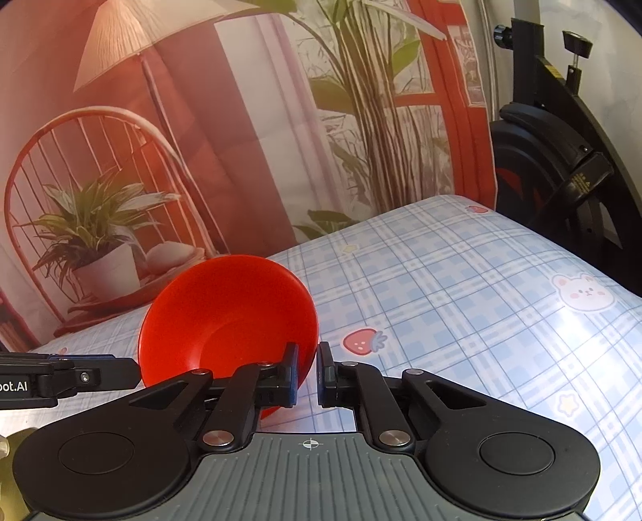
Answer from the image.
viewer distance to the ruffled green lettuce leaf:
not in the image
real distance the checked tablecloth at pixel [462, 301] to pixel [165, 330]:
215 millimeters
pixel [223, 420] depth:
63 millimeters
